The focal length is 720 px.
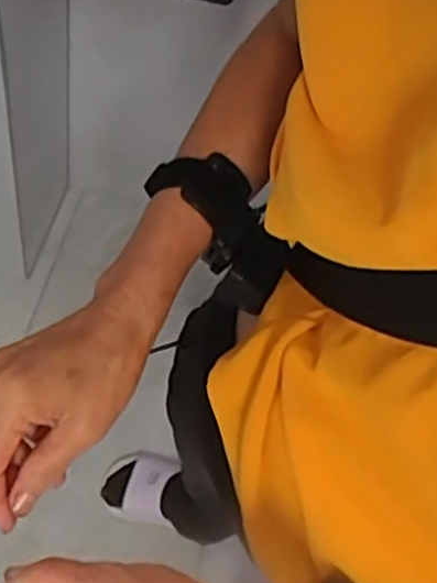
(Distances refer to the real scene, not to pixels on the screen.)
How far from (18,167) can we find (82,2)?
0.369 meters

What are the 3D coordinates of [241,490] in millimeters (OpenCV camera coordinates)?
(11, 104, 411)

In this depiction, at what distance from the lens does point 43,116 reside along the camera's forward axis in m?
1.228

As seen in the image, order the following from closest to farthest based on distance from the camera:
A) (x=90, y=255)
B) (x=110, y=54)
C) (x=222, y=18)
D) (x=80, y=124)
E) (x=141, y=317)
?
(x=141, y=317), (x=222, y=18), (x=110, y=54), (x=80, y=124), (x=90, y=255)

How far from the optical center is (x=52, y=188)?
136.0cm

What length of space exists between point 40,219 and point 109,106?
0.917ft

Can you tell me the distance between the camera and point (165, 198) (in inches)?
15.95

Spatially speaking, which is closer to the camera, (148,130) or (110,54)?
(110,54)

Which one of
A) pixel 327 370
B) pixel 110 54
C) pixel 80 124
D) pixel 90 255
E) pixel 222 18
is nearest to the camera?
pixel 327 370

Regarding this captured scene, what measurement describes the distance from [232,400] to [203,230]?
3.66 inches

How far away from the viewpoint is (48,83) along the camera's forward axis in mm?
1175

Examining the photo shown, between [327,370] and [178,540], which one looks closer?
[327,370]

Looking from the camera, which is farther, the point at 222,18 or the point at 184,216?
the point at 222,18

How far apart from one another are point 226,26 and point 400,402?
788 millimetres

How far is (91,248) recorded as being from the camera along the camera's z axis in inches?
57.60

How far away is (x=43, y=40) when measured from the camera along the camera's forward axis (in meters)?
1.087

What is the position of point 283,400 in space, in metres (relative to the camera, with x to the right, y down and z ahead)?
(0.030, 0.052, 0.369)

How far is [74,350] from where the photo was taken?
366 millimetres

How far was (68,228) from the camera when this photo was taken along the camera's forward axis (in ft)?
4.696

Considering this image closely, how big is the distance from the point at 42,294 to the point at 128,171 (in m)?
0.306

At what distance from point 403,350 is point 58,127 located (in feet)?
3.569

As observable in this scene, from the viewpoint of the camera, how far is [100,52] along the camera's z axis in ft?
3.762

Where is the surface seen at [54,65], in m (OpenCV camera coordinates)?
(-0.273, -0.375, 1.149)
